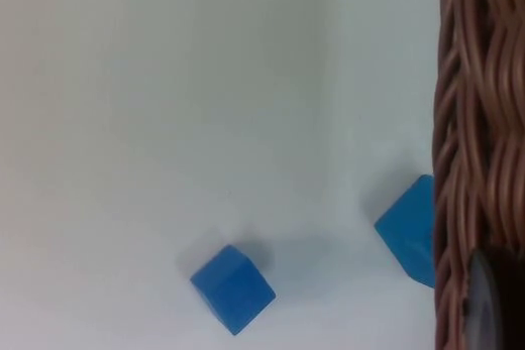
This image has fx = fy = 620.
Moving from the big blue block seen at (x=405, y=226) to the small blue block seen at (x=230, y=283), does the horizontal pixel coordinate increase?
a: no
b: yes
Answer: a
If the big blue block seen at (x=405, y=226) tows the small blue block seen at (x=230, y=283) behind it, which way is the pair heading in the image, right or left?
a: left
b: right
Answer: b
